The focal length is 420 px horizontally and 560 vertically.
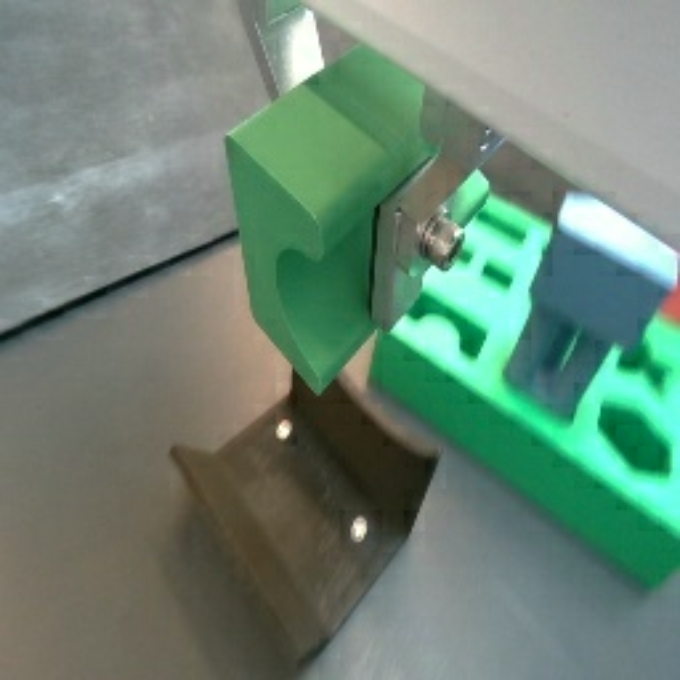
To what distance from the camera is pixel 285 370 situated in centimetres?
34.7

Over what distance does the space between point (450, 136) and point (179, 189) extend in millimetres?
357

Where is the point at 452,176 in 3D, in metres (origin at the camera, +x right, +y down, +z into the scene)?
(0.034, -0.035, 0.117)

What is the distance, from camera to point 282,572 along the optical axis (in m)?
0.244

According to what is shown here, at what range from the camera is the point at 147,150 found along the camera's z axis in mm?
394

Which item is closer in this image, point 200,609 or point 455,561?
point 200,609

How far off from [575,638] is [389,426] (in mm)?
154

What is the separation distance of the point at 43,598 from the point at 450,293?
0.321 metres

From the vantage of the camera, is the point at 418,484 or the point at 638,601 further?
the point at 638,601

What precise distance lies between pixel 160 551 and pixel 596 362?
285 mm

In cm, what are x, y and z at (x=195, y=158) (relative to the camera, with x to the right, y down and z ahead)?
(-14.0, -13.9, 42.0)

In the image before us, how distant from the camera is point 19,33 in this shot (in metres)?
0.346

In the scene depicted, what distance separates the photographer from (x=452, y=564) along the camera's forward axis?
27.3cm

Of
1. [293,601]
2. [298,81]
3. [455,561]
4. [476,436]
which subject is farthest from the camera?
[476,436]

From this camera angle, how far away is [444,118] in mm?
107

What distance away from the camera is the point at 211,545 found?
25.9cm

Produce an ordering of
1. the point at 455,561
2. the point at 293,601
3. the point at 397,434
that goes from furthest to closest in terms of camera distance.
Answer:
1. the point at 455,561
2. the point at 397,434
3. the point at 293,601

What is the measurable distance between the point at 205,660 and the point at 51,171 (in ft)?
1.045

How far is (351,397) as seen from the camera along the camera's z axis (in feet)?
0.882

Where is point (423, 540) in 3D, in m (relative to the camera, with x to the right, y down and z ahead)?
(0.062, 0.102, 0.279)

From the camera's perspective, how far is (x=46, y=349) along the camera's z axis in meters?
0.326

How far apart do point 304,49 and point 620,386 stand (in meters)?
0.304

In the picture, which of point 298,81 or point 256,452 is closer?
point 298,81
